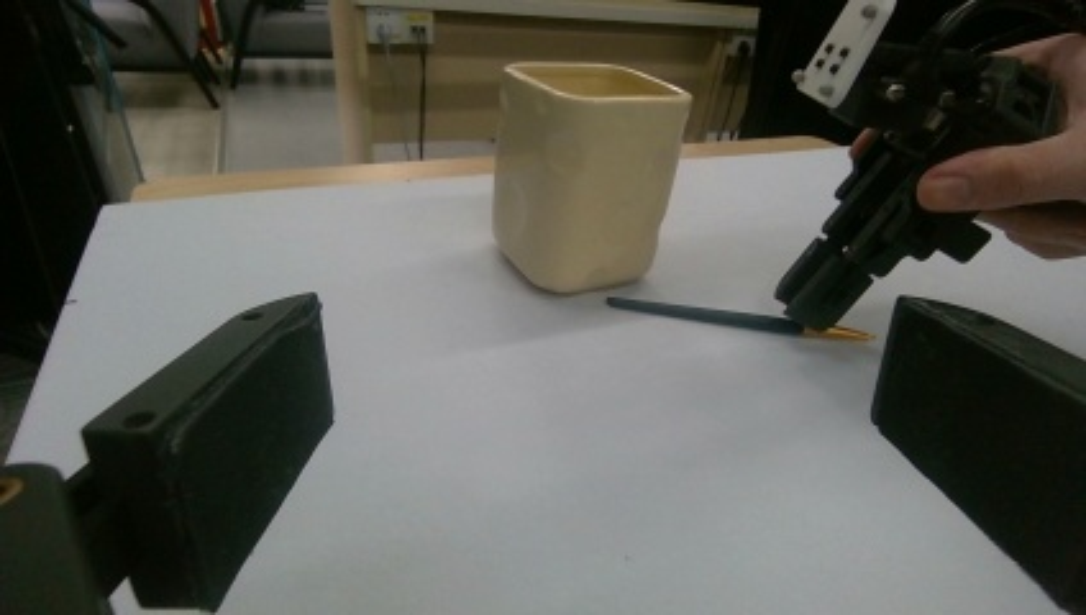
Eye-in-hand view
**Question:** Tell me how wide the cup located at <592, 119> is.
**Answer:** 99 millimetres

